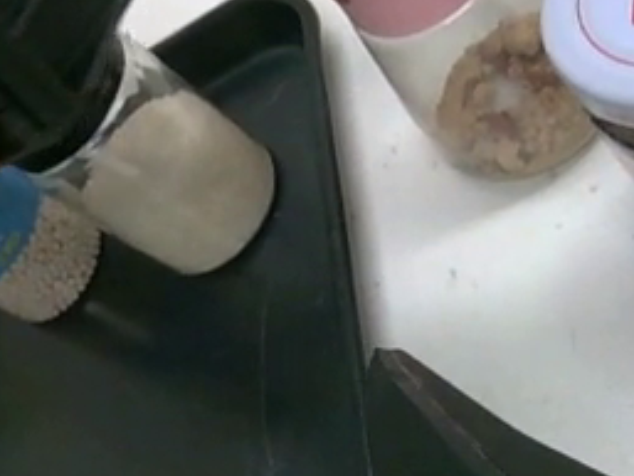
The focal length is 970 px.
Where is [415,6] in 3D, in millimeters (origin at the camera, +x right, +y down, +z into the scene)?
(25, -61, 261)

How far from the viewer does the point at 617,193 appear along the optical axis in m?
0.303

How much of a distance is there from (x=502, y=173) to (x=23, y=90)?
0.162 m

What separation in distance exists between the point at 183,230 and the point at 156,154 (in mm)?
37

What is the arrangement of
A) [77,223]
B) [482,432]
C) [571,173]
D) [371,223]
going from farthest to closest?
[77,223] > [371,223] > [571,173] > [482,432]

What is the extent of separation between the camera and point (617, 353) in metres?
0.281

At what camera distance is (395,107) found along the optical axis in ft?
1.204

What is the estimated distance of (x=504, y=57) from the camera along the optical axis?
0.281 metres

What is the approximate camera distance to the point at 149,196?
0.341 meters

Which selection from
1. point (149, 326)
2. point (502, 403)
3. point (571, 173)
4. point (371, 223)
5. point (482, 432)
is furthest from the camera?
point (149, 326)

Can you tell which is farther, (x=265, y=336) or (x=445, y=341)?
(x=265, y=336)

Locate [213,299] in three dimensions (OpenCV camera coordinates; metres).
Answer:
(-0.041, 0.024, 0.377)

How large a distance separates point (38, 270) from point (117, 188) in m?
0.089

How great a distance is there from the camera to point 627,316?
28.5cm

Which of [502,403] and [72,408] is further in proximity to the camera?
[72,408]

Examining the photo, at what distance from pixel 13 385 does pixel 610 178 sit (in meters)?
0.267

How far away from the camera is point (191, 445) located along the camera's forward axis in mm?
352

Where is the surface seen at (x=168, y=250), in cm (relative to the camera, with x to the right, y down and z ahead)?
(-5.7, 0.5, 36.8)

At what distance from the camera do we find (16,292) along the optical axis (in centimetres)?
40.2

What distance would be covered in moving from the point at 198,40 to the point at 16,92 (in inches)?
8.19

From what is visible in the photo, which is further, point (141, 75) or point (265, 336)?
point (265, 336)

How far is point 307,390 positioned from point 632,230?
11.6cm

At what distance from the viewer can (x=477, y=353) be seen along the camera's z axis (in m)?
0.305
